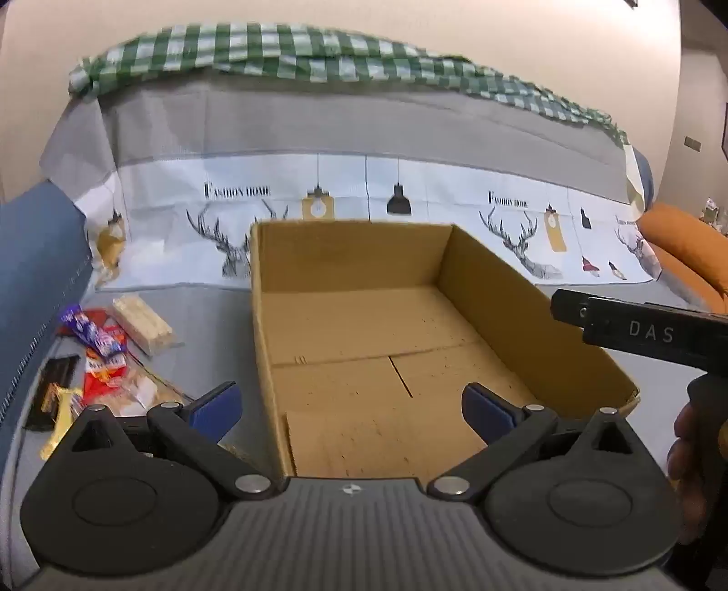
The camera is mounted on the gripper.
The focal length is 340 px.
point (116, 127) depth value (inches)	18
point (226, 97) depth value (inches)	20
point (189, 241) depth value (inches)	23
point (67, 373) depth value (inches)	11
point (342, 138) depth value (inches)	24
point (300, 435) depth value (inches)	11
